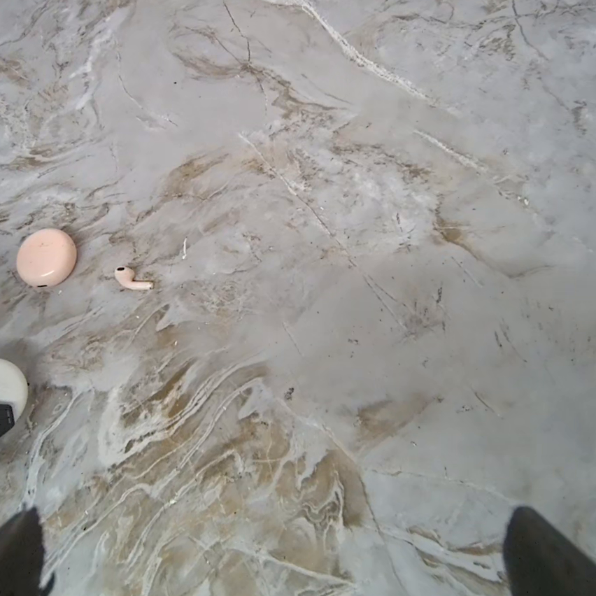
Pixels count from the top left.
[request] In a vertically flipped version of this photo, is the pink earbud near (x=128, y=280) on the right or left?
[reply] left
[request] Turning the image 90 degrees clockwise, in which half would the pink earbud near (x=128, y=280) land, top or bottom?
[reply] top
